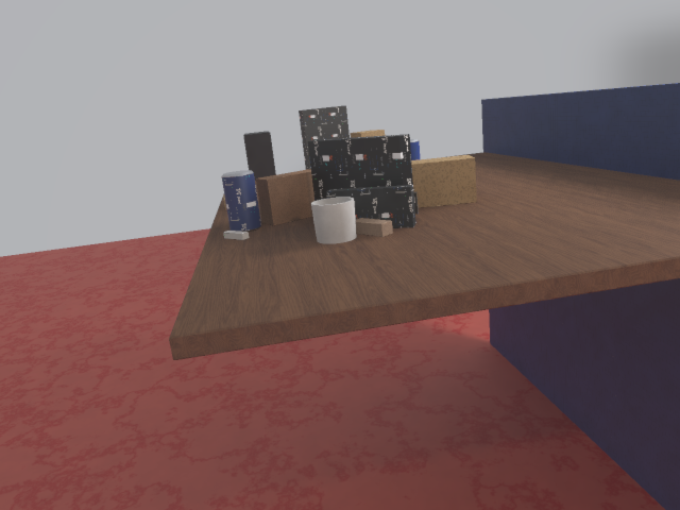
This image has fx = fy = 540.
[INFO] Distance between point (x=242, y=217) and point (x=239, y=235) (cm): 7
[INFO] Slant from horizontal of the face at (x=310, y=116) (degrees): 90
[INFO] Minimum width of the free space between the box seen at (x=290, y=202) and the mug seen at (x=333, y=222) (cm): 15
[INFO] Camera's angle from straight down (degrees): 75
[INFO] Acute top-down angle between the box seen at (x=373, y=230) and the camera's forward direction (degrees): 42
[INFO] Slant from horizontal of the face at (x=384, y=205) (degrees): 90
